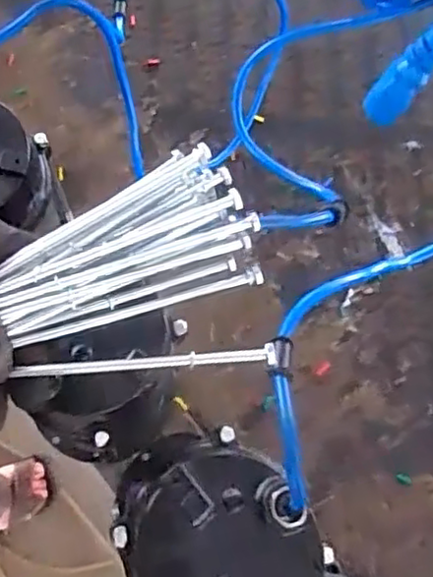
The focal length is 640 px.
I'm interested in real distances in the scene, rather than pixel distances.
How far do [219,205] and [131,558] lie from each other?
0.742 ft

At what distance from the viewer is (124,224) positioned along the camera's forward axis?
0.336 meters

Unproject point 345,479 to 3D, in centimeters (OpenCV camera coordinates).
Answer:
(12.0, 17.5, 68.1)

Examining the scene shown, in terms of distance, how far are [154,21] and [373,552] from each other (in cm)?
63.4

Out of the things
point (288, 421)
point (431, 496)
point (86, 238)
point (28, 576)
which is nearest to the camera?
point (86, 238)

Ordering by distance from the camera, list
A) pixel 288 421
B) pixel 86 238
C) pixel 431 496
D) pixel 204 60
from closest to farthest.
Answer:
1. pixel 86 238
2. pixel 288 421
3. pixel 431 496
4. pixel 204 60

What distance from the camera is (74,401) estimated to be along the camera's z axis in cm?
42.5

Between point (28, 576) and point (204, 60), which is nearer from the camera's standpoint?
point (204, 60)

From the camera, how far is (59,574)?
4.419ft

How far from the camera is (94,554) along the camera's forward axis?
135.9 cm

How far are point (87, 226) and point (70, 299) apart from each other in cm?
3.8

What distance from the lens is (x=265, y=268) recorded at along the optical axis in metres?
0.732

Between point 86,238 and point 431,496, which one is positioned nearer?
point 86,238

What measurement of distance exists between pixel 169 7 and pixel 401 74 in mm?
613

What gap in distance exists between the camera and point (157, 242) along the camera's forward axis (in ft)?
1.091

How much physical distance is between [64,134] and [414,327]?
44.8cm

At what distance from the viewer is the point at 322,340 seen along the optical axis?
0.716m

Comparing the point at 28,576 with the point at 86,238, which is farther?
the point at 28,576

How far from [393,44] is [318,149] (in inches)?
7.10

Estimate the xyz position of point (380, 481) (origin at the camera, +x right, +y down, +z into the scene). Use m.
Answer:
(0.153, 0.178, 0.689)

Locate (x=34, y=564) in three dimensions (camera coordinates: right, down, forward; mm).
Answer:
(-360, 522, 1341)

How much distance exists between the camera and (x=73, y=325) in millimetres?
342

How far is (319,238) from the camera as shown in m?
0.737
